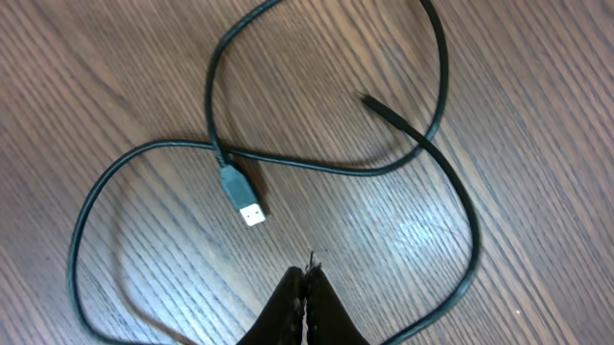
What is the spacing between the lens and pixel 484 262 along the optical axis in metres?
0.199

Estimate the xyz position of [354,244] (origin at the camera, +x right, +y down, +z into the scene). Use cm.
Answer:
(3.0, 4.6, 19.9)

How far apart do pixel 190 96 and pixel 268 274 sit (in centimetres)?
12.3

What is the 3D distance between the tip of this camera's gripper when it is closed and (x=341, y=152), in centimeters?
11.4

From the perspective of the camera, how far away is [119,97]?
19.5 centimetres

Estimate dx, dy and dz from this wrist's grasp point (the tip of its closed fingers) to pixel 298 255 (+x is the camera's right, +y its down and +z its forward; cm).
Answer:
(-0.5, 1.9, 10.5)

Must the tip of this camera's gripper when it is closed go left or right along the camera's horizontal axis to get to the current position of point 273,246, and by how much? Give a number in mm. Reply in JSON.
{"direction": "left", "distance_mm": 21}

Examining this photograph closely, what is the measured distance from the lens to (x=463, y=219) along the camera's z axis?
19.8 centimetres

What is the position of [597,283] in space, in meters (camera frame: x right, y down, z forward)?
(0.188, 0.071, 0.200)

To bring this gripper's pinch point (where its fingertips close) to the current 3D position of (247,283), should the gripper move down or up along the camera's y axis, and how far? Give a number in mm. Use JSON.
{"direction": "down", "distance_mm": 37}

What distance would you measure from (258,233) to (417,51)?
0.499 ft

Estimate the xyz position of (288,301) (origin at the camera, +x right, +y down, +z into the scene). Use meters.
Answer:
(-0.004, 0.029, 0.070)

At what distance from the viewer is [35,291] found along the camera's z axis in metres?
0.202

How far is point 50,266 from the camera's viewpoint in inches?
7.92

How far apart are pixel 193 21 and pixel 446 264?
22.2 centimetres

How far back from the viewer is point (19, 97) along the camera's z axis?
0.638ft

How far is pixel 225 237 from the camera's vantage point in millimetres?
199

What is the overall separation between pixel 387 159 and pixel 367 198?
2.8cm

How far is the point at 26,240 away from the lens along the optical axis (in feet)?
0.657

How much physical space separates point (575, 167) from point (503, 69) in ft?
0.256

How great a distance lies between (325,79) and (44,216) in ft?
0.659

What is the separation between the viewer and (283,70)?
0.194 m
